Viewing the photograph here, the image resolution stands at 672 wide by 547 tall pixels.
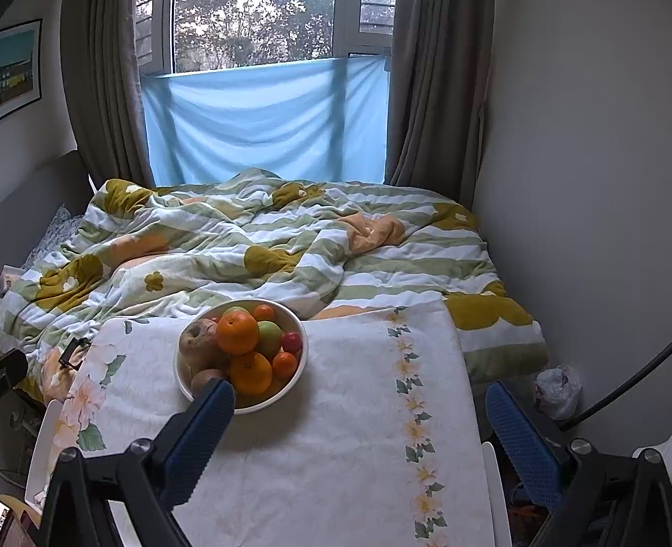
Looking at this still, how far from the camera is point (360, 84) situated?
1281 mm

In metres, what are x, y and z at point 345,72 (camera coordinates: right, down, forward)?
(0.027, -0.984, 1.238)

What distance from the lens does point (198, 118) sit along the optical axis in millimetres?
1335

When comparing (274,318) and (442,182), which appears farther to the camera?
(442,182)

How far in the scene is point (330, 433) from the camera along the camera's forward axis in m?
0.34

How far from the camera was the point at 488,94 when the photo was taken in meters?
1.05

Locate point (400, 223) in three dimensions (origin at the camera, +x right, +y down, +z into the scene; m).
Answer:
(0.218, -0.172, 1.006)

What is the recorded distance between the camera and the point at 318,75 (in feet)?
4.10

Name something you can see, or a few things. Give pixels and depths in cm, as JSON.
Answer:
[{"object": "wall", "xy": [604, 205], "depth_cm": 51.7}]

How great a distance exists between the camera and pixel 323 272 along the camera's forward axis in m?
0.80

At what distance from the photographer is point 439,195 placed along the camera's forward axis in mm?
1290

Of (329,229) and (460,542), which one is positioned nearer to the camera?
(460,542)

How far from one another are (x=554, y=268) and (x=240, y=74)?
1583mm

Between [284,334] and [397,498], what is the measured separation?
28.3cm

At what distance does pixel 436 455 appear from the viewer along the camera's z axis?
30.4 cm

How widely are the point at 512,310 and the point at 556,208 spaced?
0.42 m

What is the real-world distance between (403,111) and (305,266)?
0.94 m

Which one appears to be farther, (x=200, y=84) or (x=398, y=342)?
(x=200, y=84)
